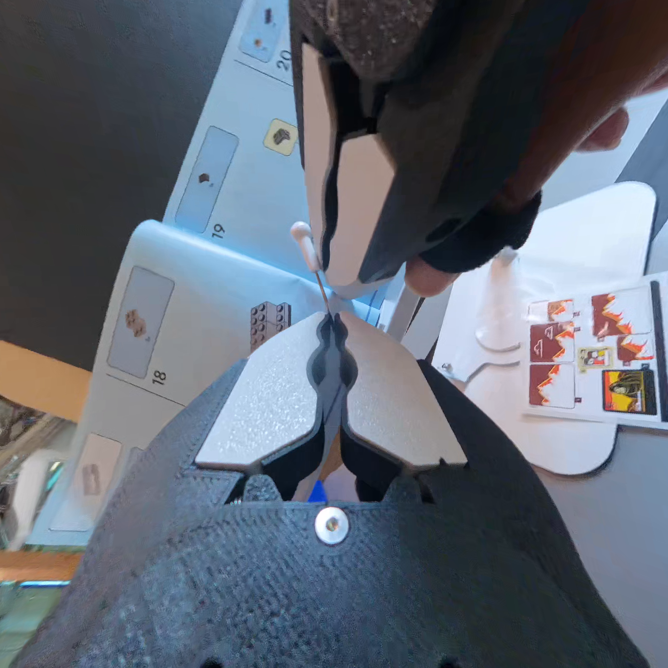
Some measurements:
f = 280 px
Q: between pixel (523,382) and pixel (277,377) which is further from camera
A: pixel (523,382)
Q: is the camera less than 400 millimetres away from pixel (643,423)
A: yes
Q: From where this photo was taken, how far away is pixel (79,347)?
A: about 155 millimetres
Q: Need depth of pixel (519,362) from the camera.
A: about 236 millimetres
Q: what is distance of pixel (554,415) to the camera
A: about 203 millimetres
Q: Could you work out the distance between pixel (79,347) and pixel (277,377)?
A: about 140 millimetres
Q: Depth to pixel (602,49), please.
A: about 46 millimetres
